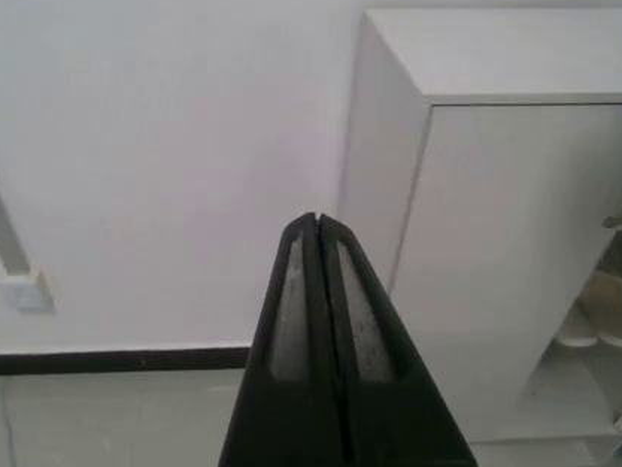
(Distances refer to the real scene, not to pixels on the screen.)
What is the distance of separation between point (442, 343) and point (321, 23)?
43.2cm

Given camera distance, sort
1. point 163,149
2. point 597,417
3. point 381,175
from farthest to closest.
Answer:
point 597,417, point 163,149, point 381,175

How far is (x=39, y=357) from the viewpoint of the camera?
958mm

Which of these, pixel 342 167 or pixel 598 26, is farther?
pixel 342 167

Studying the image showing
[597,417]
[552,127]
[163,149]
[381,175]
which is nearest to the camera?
[552,127]

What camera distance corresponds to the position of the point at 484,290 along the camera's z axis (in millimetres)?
571

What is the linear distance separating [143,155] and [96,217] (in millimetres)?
145

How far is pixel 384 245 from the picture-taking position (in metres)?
0.549

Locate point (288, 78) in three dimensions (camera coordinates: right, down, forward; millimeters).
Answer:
(-32, -207, 665)

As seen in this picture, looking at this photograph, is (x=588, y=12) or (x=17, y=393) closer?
(x=588, y=12)

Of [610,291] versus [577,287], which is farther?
[610,291]

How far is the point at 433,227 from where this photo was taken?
1.616 ft

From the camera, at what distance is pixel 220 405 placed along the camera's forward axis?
0.978 m

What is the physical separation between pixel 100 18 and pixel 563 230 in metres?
0.583

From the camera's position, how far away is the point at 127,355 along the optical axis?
97.9 centimetres

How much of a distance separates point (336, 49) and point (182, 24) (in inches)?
7.74

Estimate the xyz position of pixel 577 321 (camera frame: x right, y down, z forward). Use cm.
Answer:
(39.8, 13.3, 75.9)

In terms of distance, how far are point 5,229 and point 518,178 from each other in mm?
738

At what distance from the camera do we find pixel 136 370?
39.67 inches

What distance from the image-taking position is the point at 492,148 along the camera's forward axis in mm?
444

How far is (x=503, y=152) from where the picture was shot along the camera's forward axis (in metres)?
0.449

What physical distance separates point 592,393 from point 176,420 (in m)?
0.786

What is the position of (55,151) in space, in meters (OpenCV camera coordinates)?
(-0.370, -0.119, 0.689)
